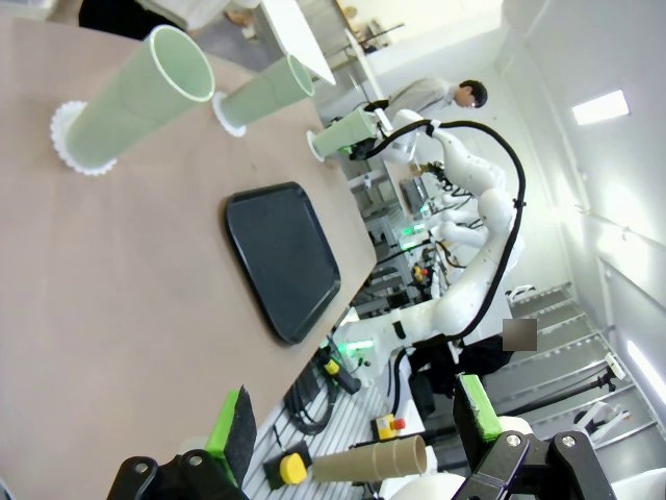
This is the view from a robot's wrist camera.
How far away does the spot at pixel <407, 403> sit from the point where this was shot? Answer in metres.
~1.293 metres
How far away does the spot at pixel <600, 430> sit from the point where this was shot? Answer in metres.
~1.077 metres
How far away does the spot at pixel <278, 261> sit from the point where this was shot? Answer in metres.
~0.670 metres
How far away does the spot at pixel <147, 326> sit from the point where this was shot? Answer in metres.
~0.370 metres
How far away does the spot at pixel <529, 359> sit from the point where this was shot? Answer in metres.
~4.022 metres
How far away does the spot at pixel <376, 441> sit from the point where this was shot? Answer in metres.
~1.115 metres
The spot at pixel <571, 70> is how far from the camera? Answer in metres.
~2.777 metres
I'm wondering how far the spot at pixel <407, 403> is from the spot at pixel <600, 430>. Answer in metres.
~0.792 metres
